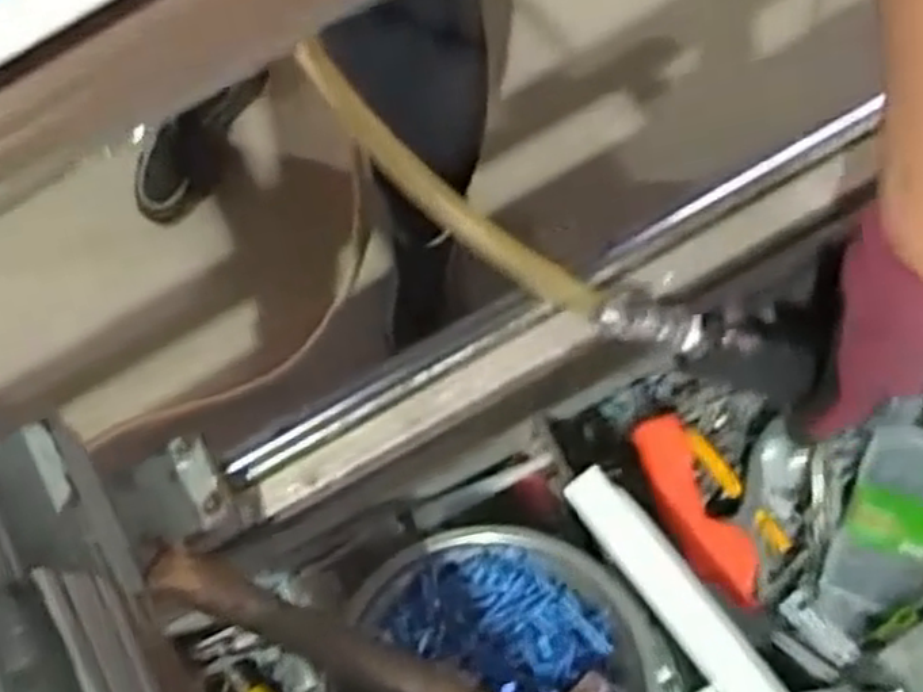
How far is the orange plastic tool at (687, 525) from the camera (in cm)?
64.6
